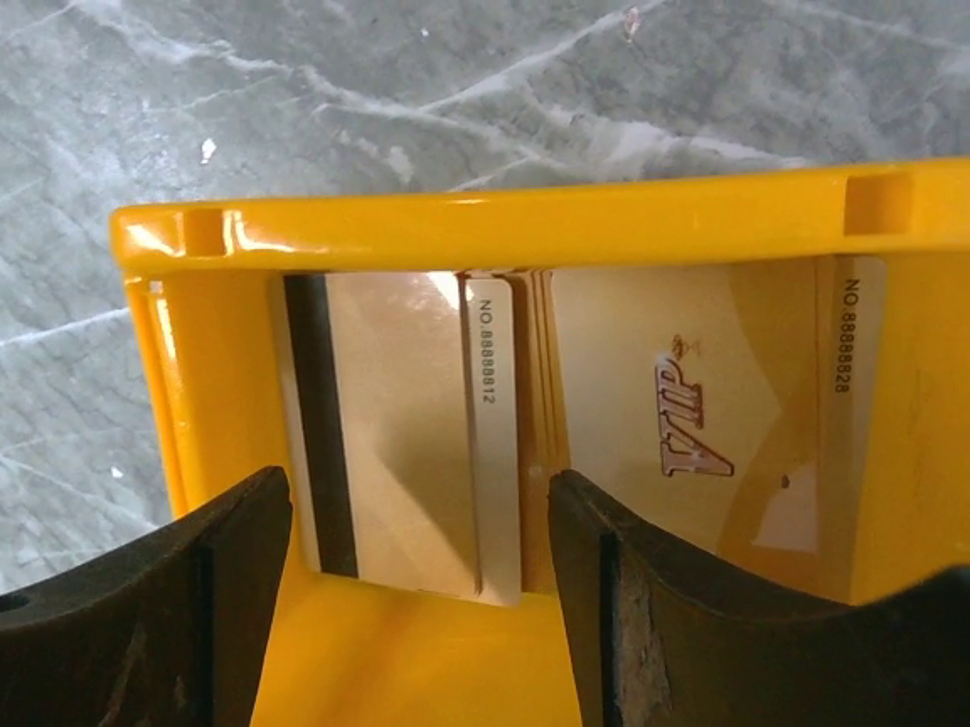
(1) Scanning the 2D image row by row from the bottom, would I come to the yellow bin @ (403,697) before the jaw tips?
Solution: yes
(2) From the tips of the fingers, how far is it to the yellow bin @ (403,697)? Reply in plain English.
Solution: roughly 5.4 centimetres
